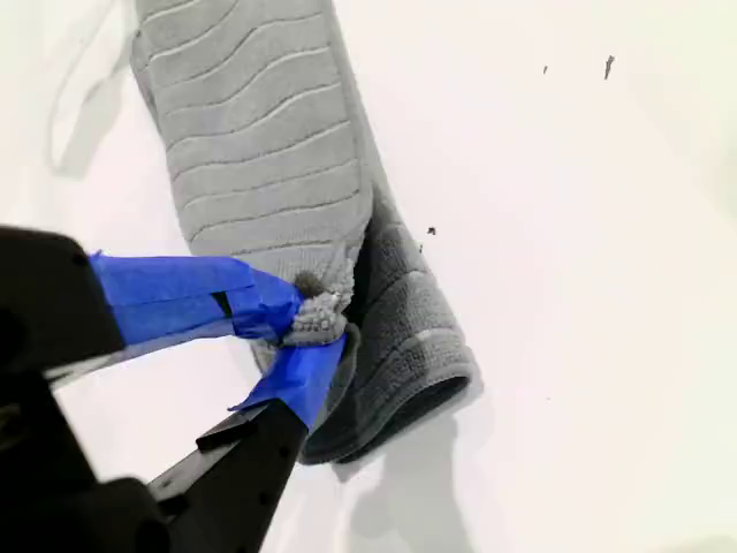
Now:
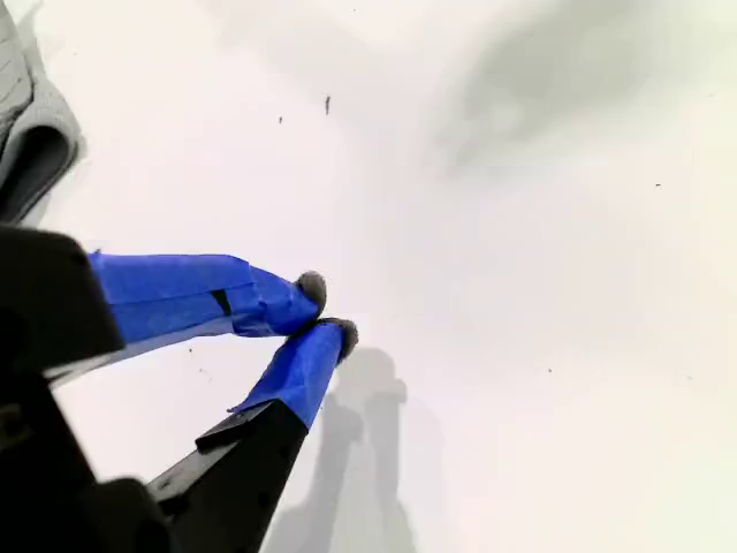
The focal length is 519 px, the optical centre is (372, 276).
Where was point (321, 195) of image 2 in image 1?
[583, 177]
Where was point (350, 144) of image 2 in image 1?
[632, 127]
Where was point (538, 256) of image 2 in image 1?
out of view
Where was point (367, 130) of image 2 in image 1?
[658, 117]
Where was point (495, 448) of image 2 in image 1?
[716, 491]
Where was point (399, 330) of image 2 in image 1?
[642, 349]
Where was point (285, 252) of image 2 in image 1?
[528, 228]
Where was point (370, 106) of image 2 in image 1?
[668, 88]
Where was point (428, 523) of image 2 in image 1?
[629, 527]
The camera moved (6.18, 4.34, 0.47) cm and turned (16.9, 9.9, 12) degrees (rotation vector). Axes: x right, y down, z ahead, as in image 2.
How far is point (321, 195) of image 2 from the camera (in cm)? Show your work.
Match in image 1: (583, 177)
Lens distortion: small
With the camera's turn undone = (583, 177) rotated by (-16.9, -9.9, -12) degrees = (474, 302)
Disparity in x = 474 - 321 = 153 px
Pixels from centre = 474 - 372 = 102 px
Depth = (focal length * move right - pixels from centre * move ahead) / disparity = (519 * 6.18 - 102 * 0.47) / 153 = (3207.42 - 47.94) / 153 = 3159.48 / 153 = 20.7 cm
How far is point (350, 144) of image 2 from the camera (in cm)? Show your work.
Match in image 1: (632, 127)
Lens distortion: small
With the camera's turn undone = (632, 127) rotated by (-16.9, -9.9, -12) degrees = (502, 251)
Disparity in x = 502 - 350 = 152 px
Pixels from centre = 502 - 372 = 130 px
Depth = (focal length * move right - pixels from centre * move ahead) / disparity = (519 * 6.18 - 130 * 0.47) / 152 = (3207.42 - 61.1) / 152 = 3146.32 / 152 = 20.7 cm
